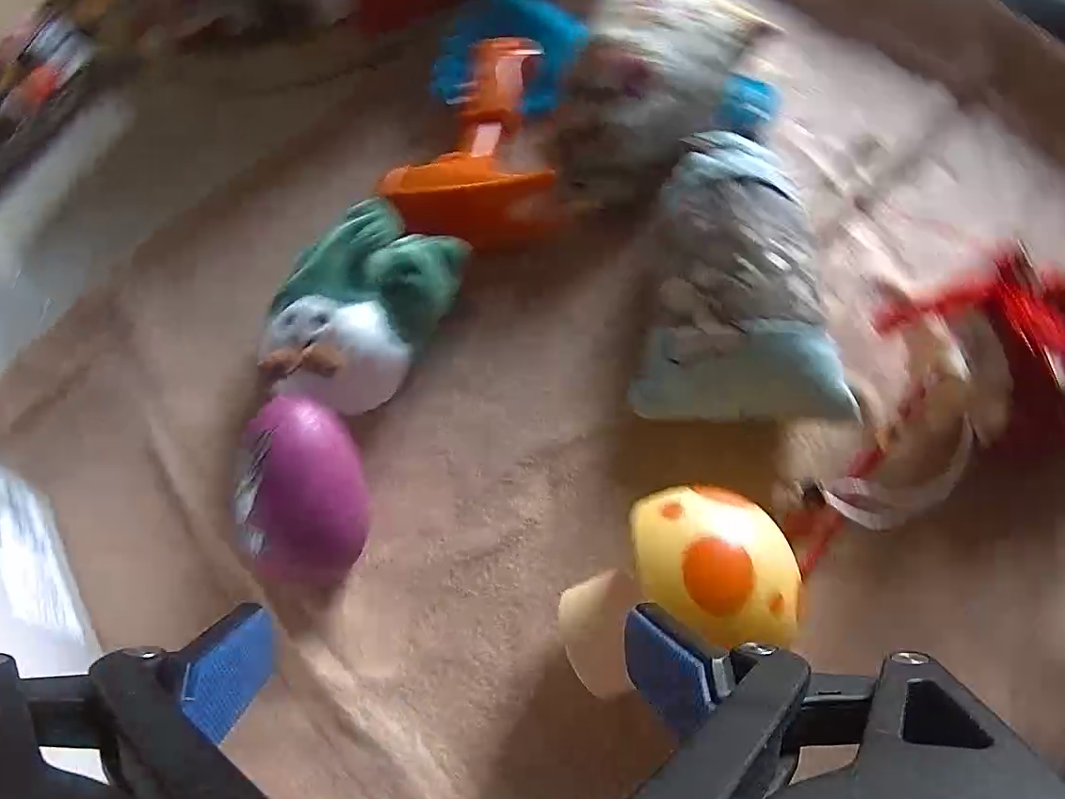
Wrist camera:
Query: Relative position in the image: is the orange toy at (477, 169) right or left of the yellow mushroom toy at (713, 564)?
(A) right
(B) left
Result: B
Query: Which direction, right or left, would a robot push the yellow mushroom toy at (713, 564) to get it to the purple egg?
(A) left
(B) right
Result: A
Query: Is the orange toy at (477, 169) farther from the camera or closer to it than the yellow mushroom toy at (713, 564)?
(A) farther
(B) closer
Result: A
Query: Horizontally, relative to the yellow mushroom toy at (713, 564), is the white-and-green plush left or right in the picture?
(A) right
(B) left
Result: B
